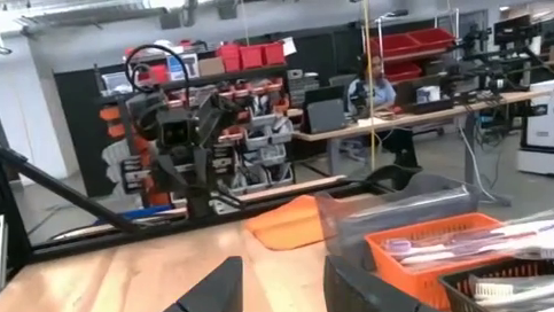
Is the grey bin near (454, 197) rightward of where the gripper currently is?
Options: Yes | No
Yes

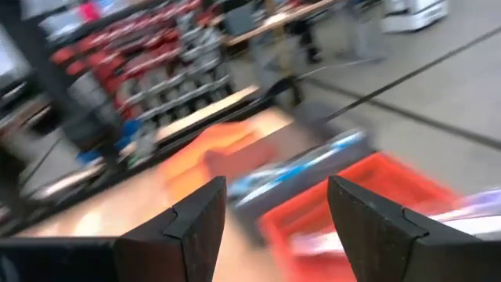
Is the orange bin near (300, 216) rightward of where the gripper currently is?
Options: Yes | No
Yes

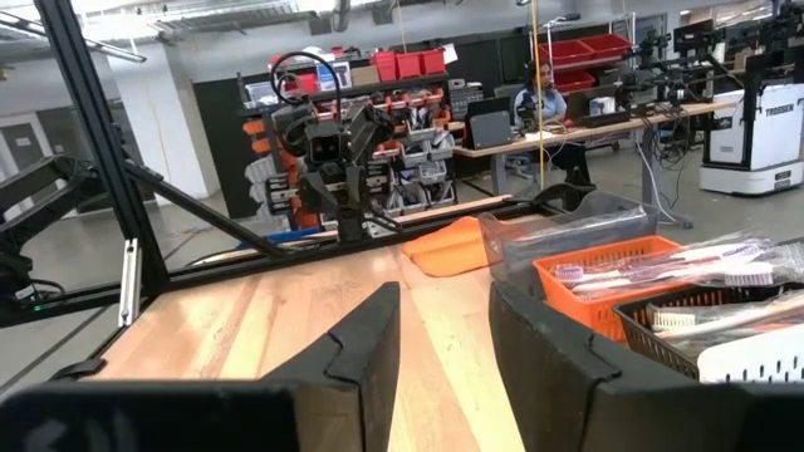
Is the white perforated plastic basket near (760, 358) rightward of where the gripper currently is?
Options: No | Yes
Yes

